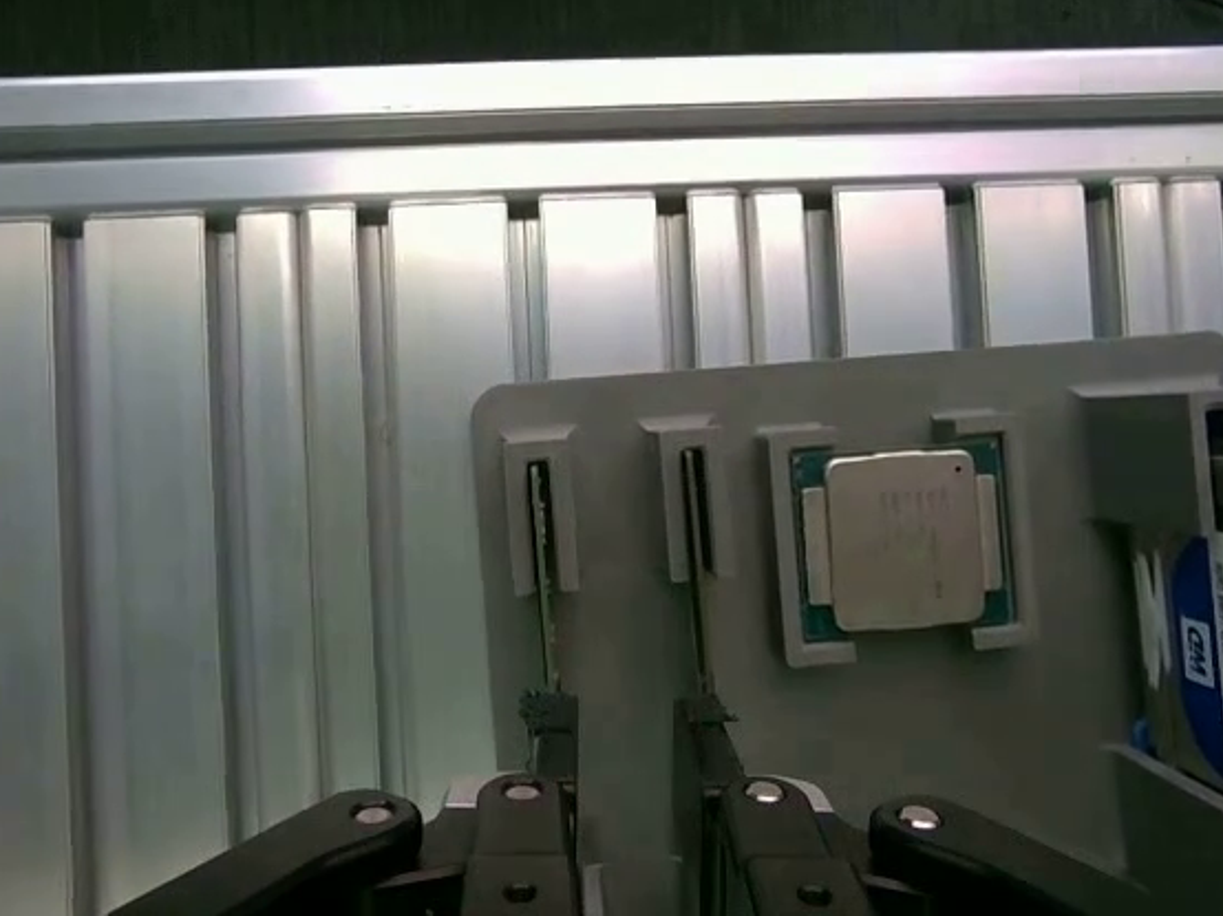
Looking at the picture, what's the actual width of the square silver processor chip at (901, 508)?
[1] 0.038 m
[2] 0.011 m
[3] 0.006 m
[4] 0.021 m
[1] 0.038 m

